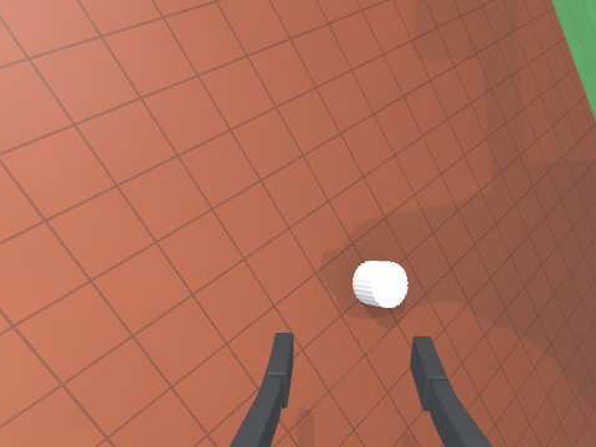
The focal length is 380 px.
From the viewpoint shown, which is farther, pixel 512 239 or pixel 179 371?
pixel 512 239

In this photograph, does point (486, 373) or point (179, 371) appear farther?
point (486, 373)

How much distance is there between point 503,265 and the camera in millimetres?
283

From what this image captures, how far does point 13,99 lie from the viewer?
0.162 metres

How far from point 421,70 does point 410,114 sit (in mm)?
36

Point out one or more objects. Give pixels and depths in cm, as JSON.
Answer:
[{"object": "cap", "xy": [380, 283], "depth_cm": 20.9}]

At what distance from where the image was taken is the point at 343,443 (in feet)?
0.702

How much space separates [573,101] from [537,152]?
84mm

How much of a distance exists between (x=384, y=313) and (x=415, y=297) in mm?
27

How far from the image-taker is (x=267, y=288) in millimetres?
201

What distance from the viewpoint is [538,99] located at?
316 mm

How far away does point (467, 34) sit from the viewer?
0.281 m

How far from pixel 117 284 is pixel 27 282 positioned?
31mm

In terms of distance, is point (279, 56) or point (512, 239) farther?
point (512, 239)

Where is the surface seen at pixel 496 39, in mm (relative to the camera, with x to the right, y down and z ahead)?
(162, -150, 296)

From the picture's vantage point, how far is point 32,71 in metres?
0.165

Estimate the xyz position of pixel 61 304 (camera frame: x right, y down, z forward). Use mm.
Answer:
(-96, 33, 164)

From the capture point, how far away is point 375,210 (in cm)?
23.4
